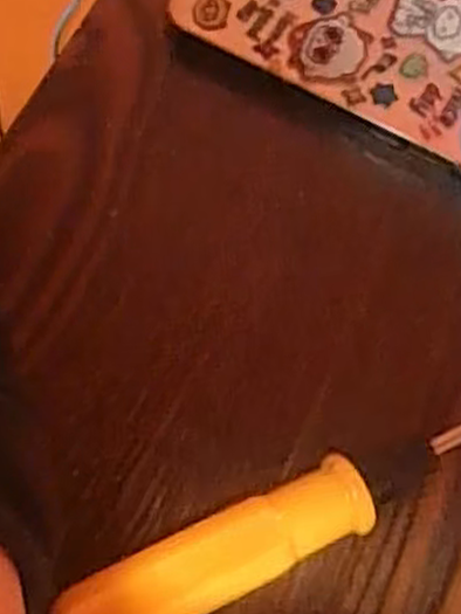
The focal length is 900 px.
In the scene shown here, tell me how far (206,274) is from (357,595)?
3.80 inches

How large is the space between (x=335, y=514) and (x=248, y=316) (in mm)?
63

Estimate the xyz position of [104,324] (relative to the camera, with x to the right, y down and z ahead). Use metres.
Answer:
(-0.036, 0.005, 0.257)

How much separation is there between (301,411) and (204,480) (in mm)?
34

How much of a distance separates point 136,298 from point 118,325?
0.01 meters

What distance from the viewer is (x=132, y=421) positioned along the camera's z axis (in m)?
0.25

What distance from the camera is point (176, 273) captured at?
269mm

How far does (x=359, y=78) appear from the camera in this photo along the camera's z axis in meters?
0.29

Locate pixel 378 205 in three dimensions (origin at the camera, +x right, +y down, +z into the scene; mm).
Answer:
(46, -32, 281)

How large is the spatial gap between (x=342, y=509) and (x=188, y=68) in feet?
0.49

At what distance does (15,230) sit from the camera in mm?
260

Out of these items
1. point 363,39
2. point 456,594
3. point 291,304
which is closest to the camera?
point 456,594

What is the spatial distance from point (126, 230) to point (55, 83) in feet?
0.18

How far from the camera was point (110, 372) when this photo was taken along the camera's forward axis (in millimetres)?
253

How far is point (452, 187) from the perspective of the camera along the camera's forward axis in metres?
0.29

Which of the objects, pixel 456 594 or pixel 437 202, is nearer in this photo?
pixel 456 594

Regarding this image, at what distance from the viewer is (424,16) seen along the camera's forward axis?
0.30m

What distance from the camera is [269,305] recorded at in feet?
0.88

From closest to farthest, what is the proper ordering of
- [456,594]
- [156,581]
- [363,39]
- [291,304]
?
[156,581] < [456,594] < [291,304] < [363,39]

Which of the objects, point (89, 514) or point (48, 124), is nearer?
point (89, 514)

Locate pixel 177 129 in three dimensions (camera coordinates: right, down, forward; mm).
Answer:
(-17, -58, 286)

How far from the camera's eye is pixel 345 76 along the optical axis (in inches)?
11.38

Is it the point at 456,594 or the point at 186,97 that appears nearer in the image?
the point at 456,594
